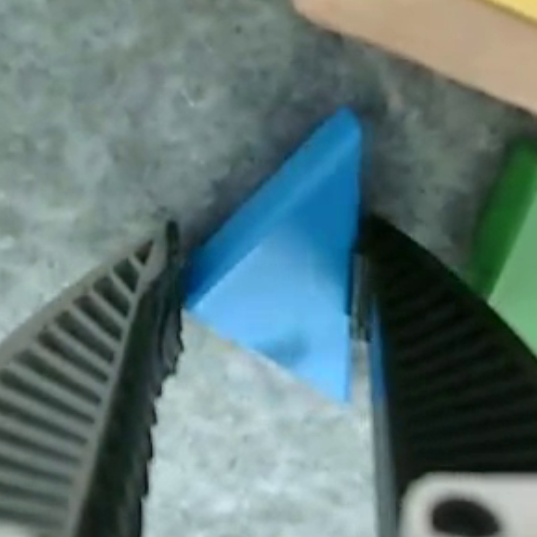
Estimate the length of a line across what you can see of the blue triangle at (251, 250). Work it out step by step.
Physical size ≈ 2.2 cm
Endpoints: (197, 248), (352, 255)
Size in pixels = sqrt((352 - 197)^2 + (255 - 248)^2) = 155 px
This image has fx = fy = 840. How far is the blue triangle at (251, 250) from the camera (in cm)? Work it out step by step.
Distance = focal length * physical size / size in pixels = 840 * 2.2 / 155 = 11.9 cm
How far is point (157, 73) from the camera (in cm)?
10.6
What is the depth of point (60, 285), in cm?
12.0
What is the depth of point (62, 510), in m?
0.076
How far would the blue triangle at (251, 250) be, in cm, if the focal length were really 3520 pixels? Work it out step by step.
Distance = focal length * physical size / size in pixels = 3520 * 2.2 / 155 = 50.0 cm
